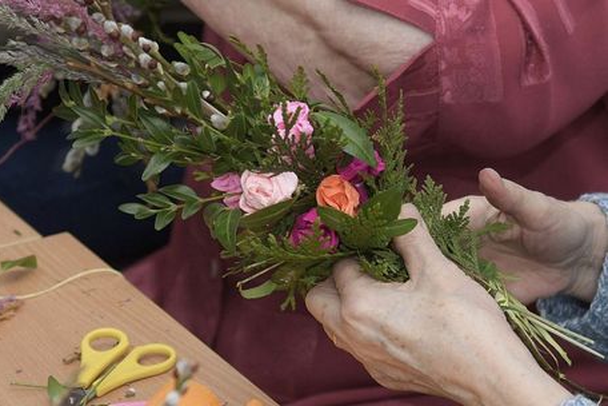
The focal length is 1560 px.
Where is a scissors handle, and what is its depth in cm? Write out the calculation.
Pixel: (138, 367)
Edge pixels: (95, 389), (174, 349)
Apparent size = √((174 - 95)² + (389 - 349)²) = 89 px
Physical size ≈ 6.7 cm
Distance = focal length × physical size / apparent size = 1560 × 6.7 / 89 = 117.4 cm
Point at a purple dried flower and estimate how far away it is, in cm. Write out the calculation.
Pixel: (32, 108)
Edge pixels: (23, 136), (47, 71)
Apparent size = √((47 - 23)² + (136 - 71)²) = 69 px
Physical size ≈ 7.1 cm
Distance = focal length × physical size / apparent size = 1560 × 7.1 / 69 = 160.5 cm
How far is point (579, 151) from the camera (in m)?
1.366
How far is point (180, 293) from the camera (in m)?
1.584
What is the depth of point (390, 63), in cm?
124.0
